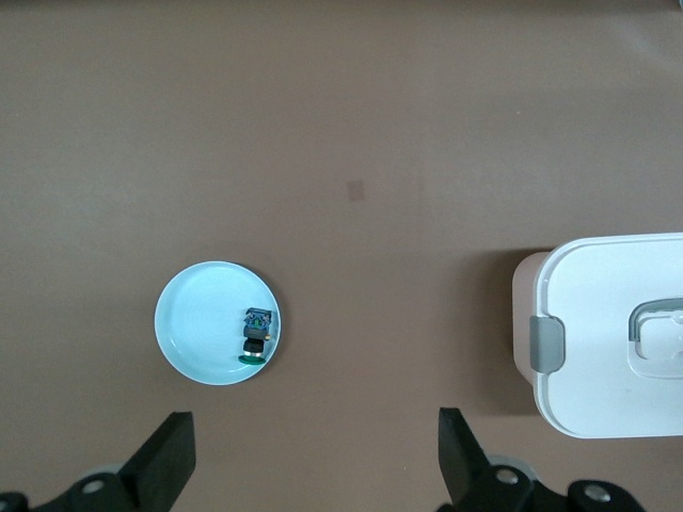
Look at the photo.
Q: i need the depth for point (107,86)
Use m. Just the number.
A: 0.600
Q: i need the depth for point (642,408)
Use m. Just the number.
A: 0.472
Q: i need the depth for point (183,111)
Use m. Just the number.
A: 0.602
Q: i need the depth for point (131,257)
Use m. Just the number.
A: 0.615
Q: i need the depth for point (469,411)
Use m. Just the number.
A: 0.627
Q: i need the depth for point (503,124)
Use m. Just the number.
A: 0.603
